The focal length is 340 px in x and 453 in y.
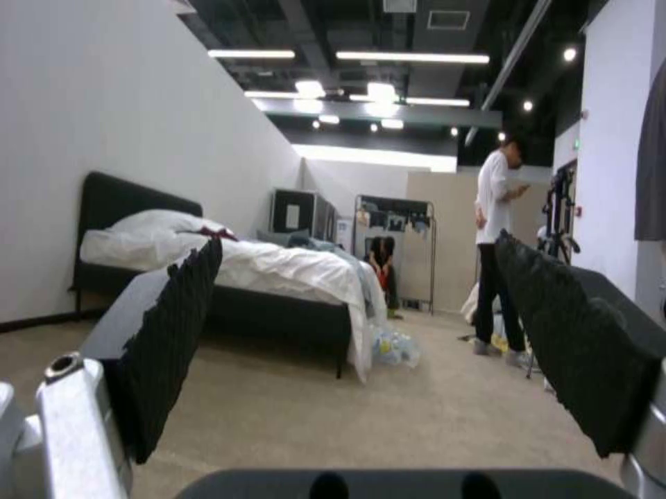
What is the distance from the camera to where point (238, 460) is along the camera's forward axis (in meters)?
1.119

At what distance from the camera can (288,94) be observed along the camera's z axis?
845.2 centimetres

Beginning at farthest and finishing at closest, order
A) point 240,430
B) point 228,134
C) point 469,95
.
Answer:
1. point 469,95
2. point 228,134
3. point 240,430

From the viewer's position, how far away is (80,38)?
2.309 metres

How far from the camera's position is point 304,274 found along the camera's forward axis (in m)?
2.051

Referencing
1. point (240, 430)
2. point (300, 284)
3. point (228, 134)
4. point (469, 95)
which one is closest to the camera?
point (240, 430)

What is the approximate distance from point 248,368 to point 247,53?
637.6cm

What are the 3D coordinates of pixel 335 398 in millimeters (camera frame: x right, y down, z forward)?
(12, 565, 1703)

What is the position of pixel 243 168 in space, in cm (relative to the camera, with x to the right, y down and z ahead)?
(-125.0, -84.0, 469.7)

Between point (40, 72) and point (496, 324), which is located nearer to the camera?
point (40, 72)

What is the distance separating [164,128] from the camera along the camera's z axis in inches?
124.10

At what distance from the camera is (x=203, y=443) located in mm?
1179

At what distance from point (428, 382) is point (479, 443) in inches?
27.07

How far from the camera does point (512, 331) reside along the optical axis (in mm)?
2790

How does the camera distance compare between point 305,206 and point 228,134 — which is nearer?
point 228,134

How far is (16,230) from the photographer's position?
6.582ft

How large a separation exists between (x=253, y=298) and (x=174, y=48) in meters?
2.269

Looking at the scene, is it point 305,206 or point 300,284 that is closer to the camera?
point 300,284

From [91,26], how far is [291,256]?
1910 mm

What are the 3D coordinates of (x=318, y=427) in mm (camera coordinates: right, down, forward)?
(-63, 556, 1402)

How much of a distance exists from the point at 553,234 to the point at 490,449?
2.001 metres

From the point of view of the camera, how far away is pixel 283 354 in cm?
229.6

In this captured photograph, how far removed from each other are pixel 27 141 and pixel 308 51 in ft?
18.787
